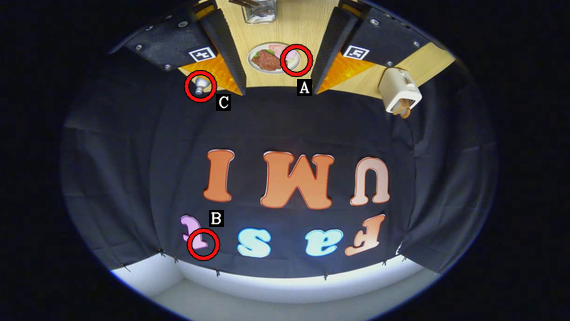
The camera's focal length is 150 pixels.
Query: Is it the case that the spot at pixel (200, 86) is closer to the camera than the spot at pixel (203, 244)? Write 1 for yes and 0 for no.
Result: 1
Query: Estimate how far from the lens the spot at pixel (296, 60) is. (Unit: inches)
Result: 19.1 inches
